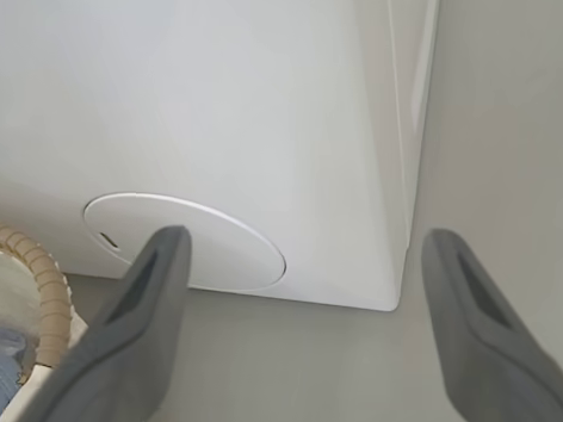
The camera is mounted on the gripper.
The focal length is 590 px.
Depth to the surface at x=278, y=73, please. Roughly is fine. 0.19 meters.
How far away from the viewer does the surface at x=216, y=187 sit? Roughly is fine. 0.26 meters.
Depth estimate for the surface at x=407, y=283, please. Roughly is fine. 0.37 meters.
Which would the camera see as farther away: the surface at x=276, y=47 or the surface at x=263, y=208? The surface at x=263, y=208.
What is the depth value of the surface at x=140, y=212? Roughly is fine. 0.29 meters.
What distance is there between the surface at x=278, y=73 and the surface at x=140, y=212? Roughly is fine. 0.13 meters.
